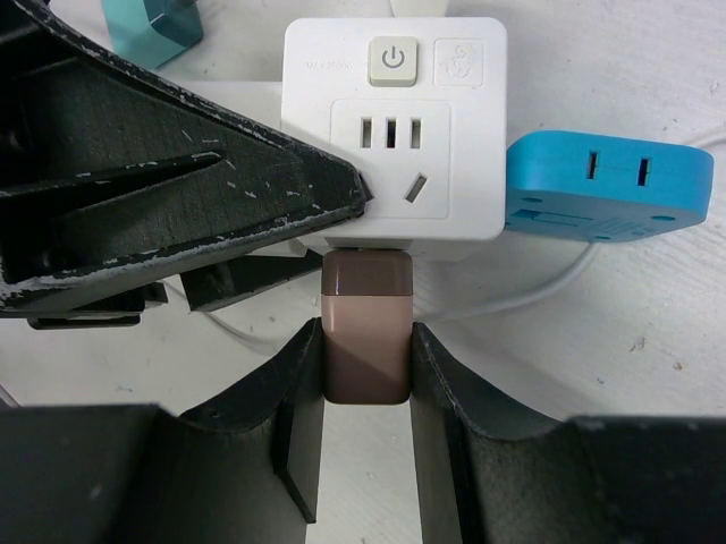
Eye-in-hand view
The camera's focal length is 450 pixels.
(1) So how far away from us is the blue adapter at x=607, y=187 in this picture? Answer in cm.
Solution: 11.4 centimeters
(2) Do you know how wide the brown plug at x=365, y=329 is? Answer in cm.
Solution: 2.6 centimeters
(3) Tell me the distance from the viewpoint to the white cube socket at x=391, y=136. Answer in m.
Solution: 0.115 meters
